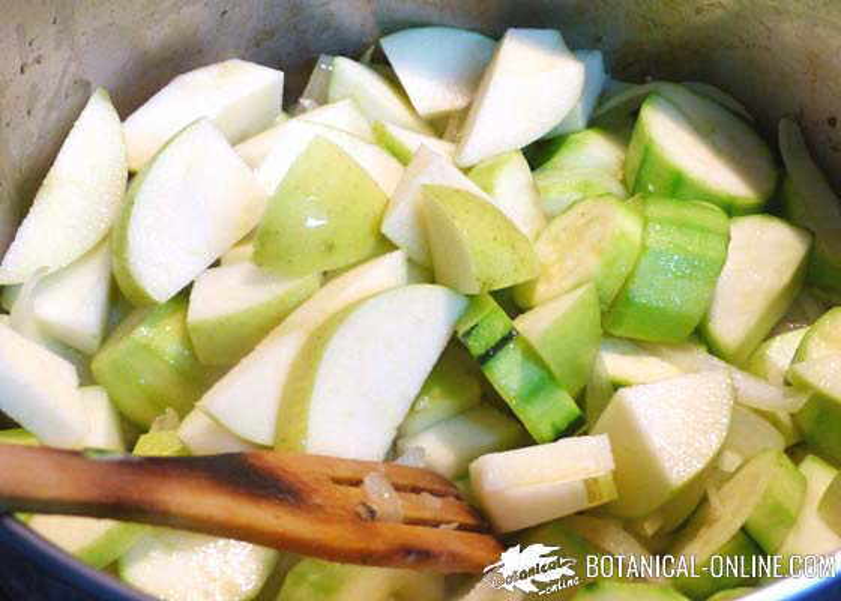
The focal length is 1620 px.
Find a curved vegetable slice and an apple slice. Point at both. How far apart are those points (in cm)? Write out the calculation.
Curved vegetable slice: at (699, 154), depth ~ 45.6 cm
Apple slice: at (284, 343), depth ~ 39.4 cm
Gap in the image plane ~ 12.3 cm
Depth gap = 45.6 - 39.4 = 6.2 cm
Straight-line distance = sqrt(gap in the image plane**2 + depth gap**2) = sqrt(12.3**2 + 6.2**2) = 13.8 cm
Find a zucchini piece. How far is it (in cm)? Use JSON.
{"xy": [517, 371], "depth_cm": 39.4}
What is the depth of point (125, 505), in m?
0.318
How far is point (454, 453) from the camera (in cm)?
40.1
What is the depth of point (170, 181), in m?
0.418
